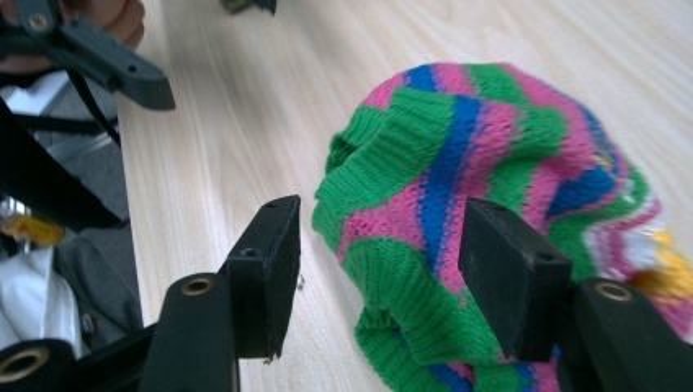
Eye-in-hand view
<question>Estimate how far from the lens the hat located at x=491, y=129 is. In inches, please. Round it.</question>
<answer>5 in</answer>
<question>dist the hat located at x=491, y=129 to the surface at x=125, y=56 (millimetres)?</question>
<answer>140 mm</answer>
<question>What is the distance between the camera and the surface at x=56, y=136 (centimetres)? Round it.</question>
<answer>127 cm</answer>
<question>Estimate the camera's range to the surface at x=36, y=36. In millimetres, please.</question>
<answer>130 mm</answer>
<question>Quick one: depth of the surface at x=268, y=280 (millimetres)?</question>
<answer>69 mm</answer>
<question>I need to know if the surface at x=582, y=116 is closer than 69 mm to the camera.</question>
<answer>no</answer>
